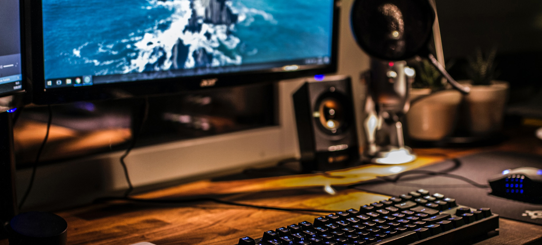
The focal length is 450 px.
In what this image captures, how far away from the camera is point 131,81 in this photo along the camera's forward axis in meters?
0.79

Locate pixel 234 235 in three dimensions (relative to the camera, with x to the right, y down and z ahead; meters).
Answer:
(-0.05, 0.17, 0.67)

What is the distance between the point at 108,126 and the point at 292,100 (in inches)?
17.0

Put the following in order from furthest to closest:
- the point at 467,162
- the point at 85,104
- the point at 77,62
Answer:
the point at 467,162 > the point at 85,104 > the point at 77,62

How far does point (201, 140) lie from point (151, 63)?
0.29 metres

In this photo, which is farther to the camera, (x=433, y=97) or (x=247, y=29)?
(x=433, y=97)

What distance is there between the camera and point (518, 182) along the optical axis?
2.65ft

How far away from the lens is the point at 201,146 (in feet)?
3.46

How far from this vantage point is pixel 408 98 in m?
1.13

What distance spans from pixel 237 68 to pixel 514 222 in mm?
572

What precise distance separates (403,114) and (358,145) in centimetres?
14

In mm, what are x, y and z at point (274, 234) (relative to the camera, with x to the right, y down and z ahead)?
(4, 140, 567)

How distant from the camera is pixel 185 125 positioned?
1.09 metres

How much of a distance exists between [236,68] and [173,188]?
29 centimetres

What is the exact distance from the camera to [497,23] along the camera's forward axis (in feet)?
5.27

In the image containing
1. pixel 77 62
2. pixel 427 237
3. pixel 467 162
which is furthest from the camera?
pixel 467 162

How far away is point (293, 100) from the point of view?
1.11 metres

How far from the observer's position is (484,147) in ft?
4.08

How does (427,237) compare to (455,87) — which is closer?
(427,237)

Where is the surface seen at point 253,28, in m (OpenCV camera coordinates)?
(-0.04, -0.20, 0.96)

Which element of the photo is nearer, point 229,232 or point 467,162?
point 229,232

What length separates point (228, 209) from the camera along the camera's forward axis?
0.81 metres

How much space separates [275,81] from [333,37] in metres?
0.20
